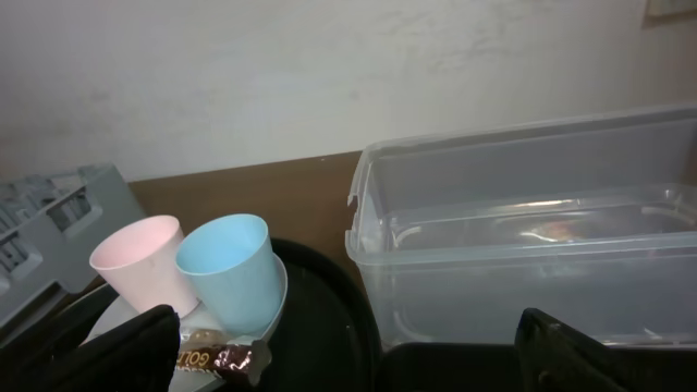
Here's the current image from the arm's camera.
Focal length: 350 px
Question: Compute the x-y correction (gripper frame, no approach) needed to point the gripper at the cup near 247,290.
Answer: 0.074 meters to the left, 0.104 meters down

